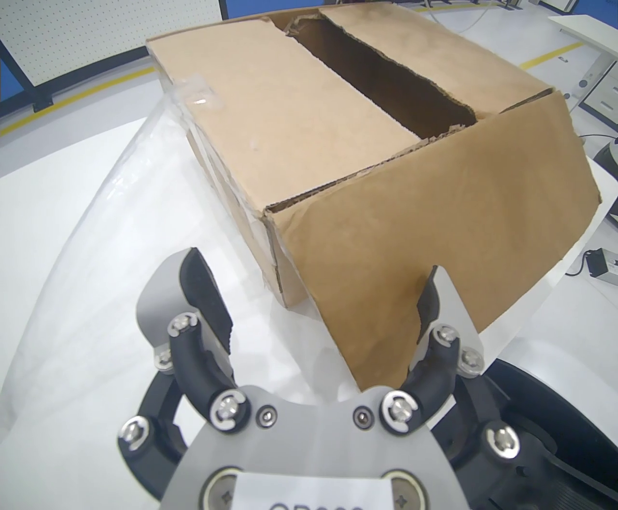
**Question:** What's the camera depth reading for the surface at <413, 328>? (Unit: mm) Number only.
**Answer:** 129

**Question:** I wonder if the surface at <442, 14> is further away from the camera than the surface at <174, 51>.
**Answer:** yes

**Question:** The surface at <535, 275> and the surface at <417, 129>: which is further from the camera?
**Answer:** surface at <417, 129>

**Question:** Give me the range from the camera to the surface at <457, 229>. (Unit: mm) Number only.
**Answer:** 137

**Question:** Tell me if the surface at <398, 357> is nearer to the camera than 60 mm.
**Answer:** no

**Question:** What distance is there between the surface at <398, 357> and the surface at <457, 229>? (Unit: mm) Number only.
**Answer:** 83

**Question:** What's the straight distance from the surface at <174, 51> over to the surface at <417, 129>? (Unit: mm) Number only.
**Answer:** 296

